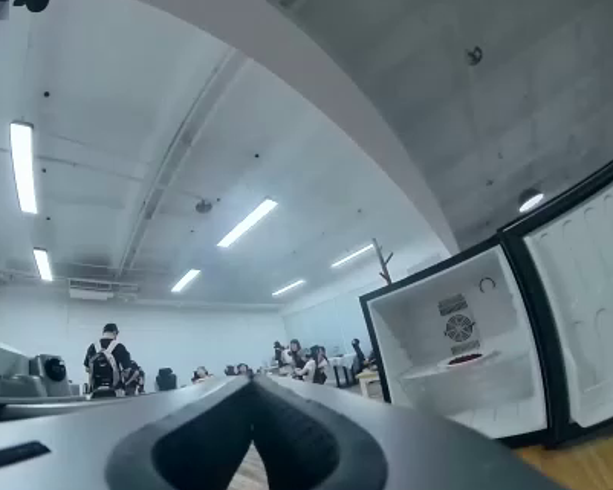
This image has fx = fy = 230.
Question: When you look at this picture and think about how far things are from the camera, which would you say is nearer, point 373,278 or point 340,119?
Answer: Should be point 340,119.

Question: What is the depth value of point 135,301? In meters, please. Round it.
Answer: Roughly 4.0 m.

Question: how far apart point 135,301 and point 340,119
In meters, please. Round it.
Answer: Looks like 5.1 m.

